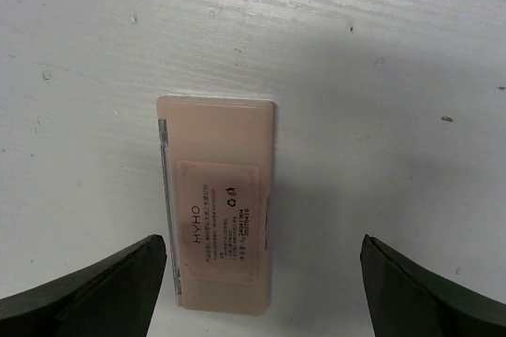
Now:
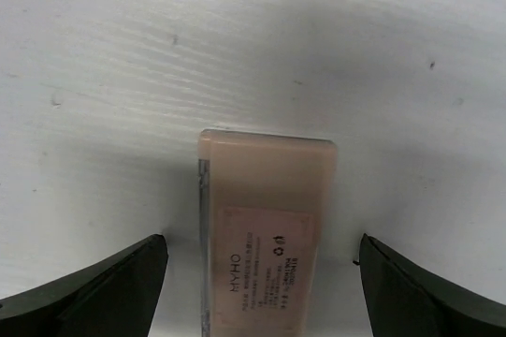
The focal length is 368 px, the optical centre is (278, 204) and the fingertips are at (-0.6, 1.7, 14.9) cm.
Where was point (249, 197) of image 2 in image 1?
[201, 151]
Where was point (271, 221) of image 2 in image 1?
[222, 174]
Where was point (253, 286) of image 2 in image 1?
[213, 237]
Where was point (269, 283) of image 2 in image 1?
[227, 234]
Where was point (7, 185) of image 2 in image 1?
[10, 154]
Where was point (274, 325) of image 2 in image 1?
[236, 276]
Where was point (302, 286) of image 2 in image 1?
[256, 237]
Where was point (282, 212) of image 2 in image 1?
[231, 165]
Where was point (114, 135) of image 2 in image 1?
[93, 103]
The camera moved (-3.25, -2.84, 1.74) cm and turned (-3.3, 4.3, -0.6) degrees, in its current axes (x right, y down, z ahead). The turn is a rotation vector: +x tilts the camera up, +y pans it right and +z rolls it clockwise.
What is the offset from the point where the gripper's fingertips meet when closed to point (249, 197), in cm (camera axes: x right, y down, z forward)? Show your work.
Match in image 1: (201, 151)
Lens distortion: small
Corrected for the turn = (201, 151) rotated by (3.3, -4.3, 0.6) degrees = (171, 127)
Shift in x = 171 - 249 = -78 px
Pixels from centre = 171 - 278 = -107 px
Depth = (focal length * move right - pixels from centre * move ahead) / shift = (368 * (-3.25) - (-107) * 1.74) / (-78) = (-1196 - (-186.18)) / (-78) = -1009.82 / (-78) = 12.9 cm
Right of the camera = (x - centre x) * depth / focal length = (249 - 278) * 12.9 / 368 = -1.0 cm
Down from the camera = (y - centre y) * depth / focal length = (197 - 204) * 12.9 / 368 = -0.2 cm
Offset = (right, down, depth) - fingertips = (-1.0, -0.2, 12.9) - (-0.6, 1.7, 14.9) = (-0.4, -1.9, -2.0) cm
Would the fingertips close on that exact spot? no
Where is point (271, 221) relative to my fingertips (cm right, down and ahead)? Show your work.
Match in image 1: (222, 174)
Lens distortion: small
Corrected for the turn = (222, 174) rotated by (3.3, -4.3, 0.6) degrees = (193, 151)
Shift in x = 193 - 271 = -78 px
Pixels from centre = 193 - 278 = -85 px
Depth = (focal length * move right - pixels from centre * move ahead) / shift = (368 * (-3.25) - (-85) * 1.74) / (-78) = (-1196 - (-147.9)) / (-78) = -1048.1 / (-78) = 13.4 cm
Right of the camera = (x - centre x) * depth / focal length = (271 - 278) * 13.4 / 368 = -0.3 cm
Down from the camera = (y - centre y) * depth / focal length = (221 - 204) * 13.4 / 368 = 0.6 cm
Offset = (right, down, depth) - fingertips = (-0.3, 0.6, 13.4) - (-0.6, 1.7, 14.9) = (0.3, -1.1, -1.5) cm
Would the fingertips close on that exact spot? maybe
